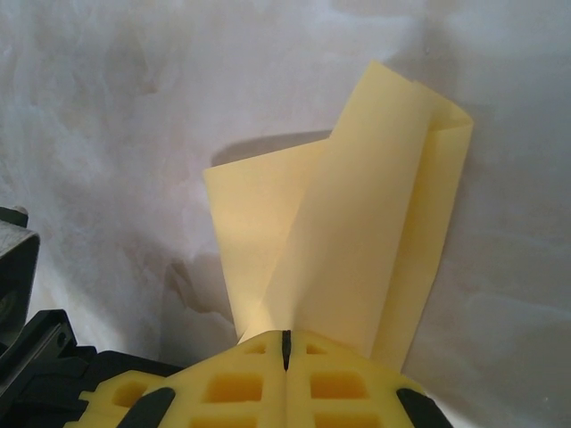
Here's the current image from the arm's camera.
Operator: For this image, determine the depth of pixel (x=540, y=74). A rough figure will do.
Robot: approx. 6 centimetres
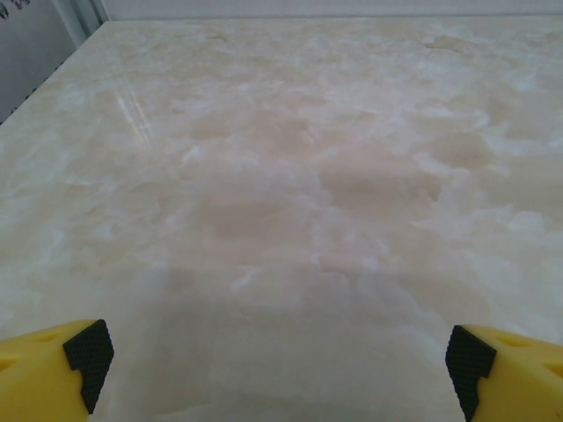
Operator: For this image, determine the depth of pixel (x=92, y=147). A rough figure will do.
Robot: approx. 25 centimetres
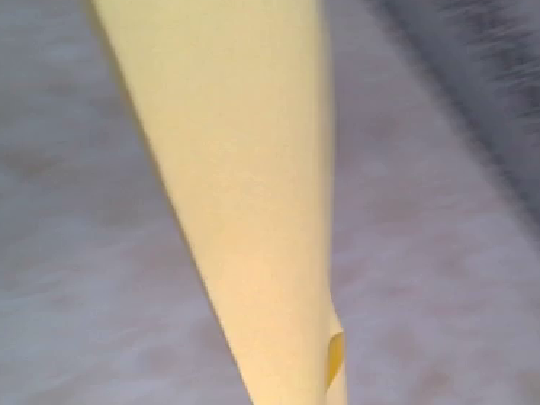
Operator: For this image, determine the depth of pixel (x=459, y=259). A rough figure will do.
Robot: approx. 56 centimetres
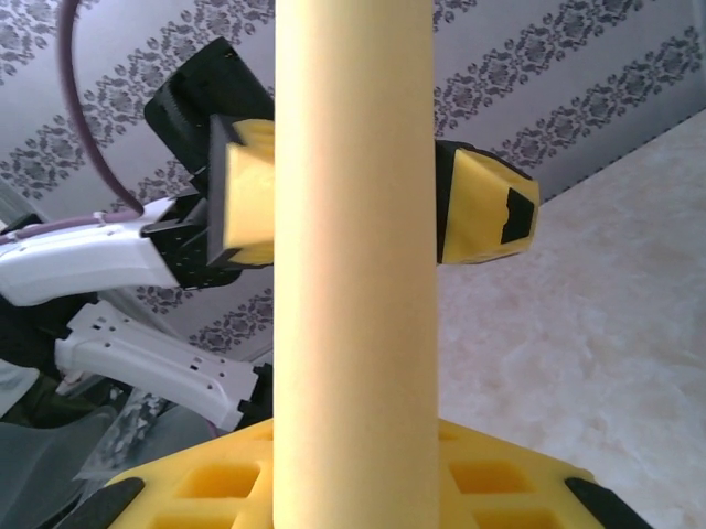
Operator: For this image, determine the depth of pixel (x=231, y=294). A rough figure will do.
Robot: approx. 77 centimetres
